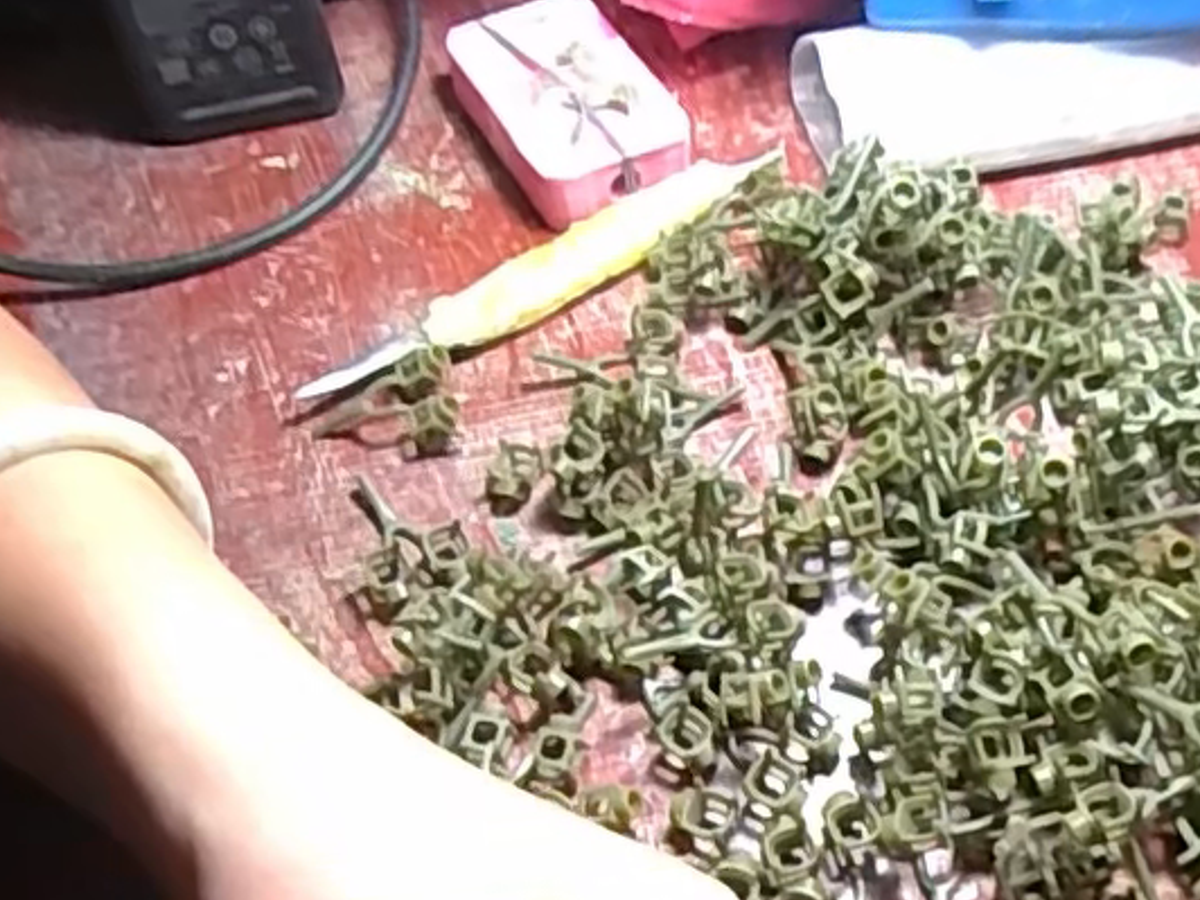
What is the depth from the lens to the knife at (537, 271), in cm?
33.4
